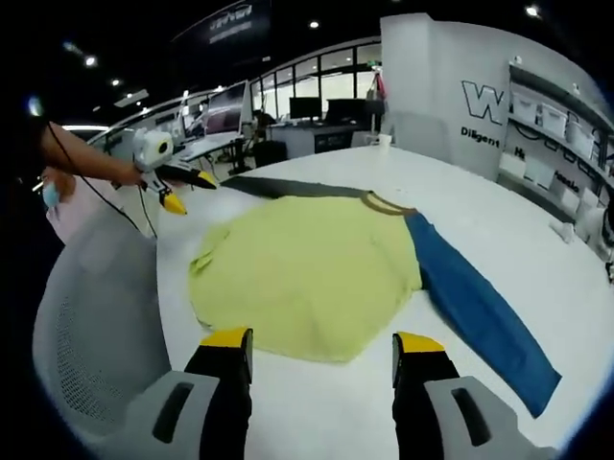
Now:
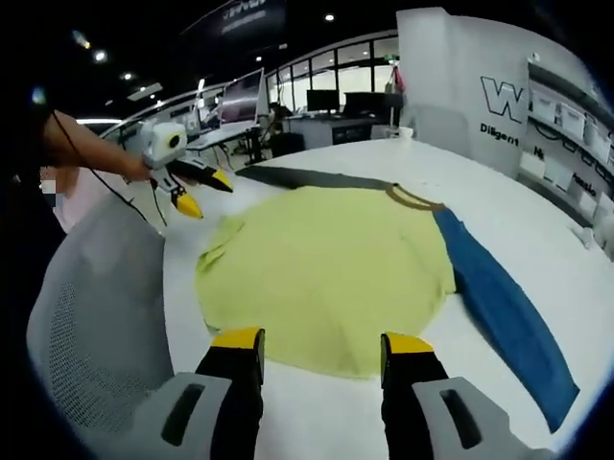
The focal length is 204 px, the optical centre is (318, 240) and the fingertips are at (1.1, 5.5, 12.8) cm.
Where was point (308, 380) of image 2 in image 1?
[290, 366]
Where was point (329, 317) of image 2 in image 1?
[309, 313]
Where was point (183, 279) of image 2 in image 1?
[176, 282]
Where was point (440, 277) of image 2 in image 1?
[407, 275]
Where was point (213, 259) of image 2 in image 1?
[203, 264]
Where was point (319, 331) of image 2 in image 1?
[300, 323]
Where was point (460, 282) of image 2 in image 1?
[426, 279]
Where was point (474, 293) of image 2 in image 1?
[440, 289]
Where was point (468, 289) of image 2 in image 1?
[434, 286]
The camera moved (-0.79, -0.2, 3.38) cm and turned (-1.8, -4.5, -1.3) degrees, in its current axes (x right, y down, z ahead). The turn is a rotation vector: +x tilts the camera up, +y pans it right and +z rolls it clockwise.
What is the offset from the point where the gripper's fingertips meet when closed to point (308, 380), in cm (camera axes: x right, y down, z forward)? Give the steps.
Same point in image 1: (290, 366)
Lens distortion: too large to triangulate
Depth by eye ≈ 14.5 cm
Right of the camera ≈ -0.9 cm
Down from the camera ≈ 12.2 cm
From the fingertips = (right, down, depth) − fingertips = (-0.9, 12.2, 14.5) − (1.1, 5.5, 12.8) = (-2.0, 6.7, 1.7) cm
Is that point where the fingertips would close? no
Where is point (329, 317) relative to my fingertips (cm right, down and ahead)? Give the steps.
Same point in image 1: (309, 313)
Lens distortion: too large to triangulate
Depth by eye ≈ 19.5 cm
Right of the camera ≈ 1.1 cm
Down from the camera ≈ 7.9 cm
From the fingertips = (right, down, depth) − fingertips = (1.1, 7.9, 19.5) − (1.1, 5.5, 12.8) = (0.0, 2.4, 6.7) cm
Is that point where the fingertips would close? no
